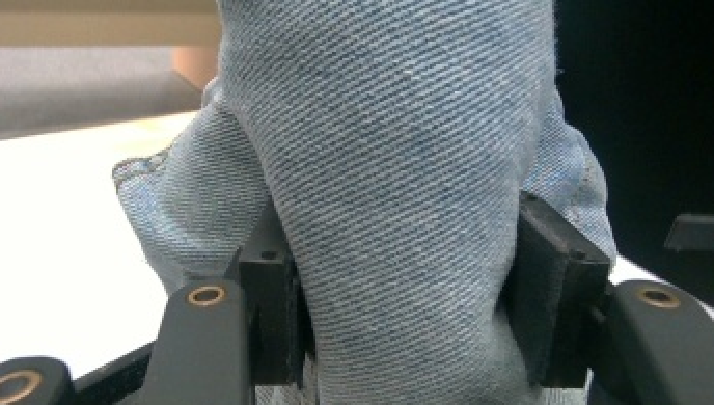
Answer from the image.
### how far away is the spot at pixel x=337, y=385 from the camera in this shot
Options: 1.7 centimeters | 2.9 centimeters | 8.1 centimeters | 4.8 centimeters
8.1 centimeters

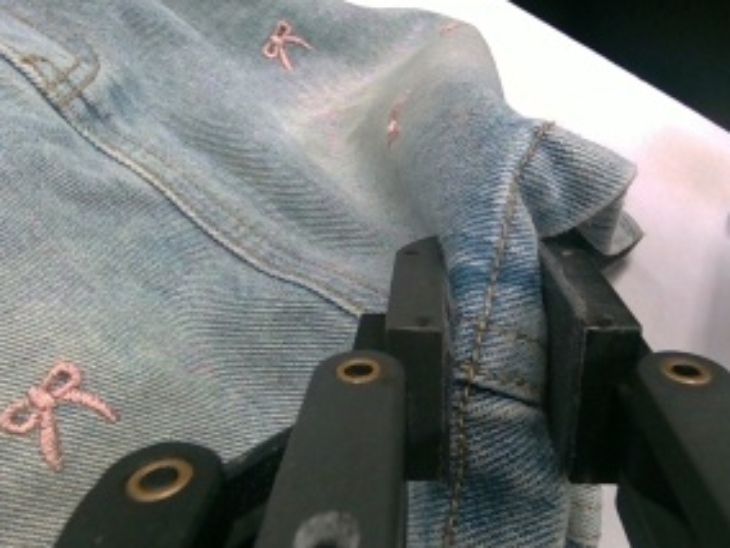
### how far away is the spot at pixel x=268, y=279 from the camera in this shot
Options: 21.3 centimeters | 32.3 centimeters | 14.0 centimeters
14.0 centimeters

